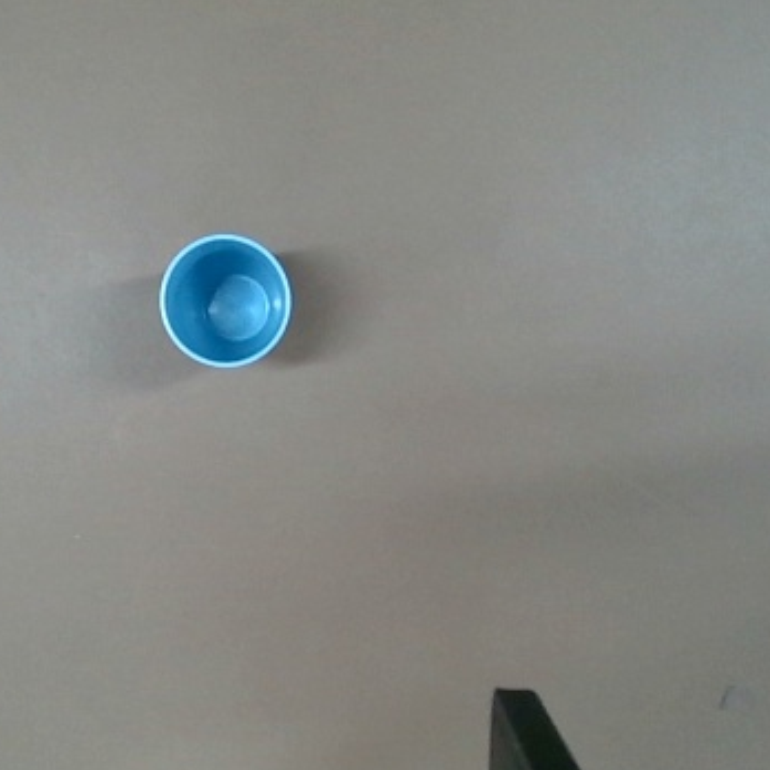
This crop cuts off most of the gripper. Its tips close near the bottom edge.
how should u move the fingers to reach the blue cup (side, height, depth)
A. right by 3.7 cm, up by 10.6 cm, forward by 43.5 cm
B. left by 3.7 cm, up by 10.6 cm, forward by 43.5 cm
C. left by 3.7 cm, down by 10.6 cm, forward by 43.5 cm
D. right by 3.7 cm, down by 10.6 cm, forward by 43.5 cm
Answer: B
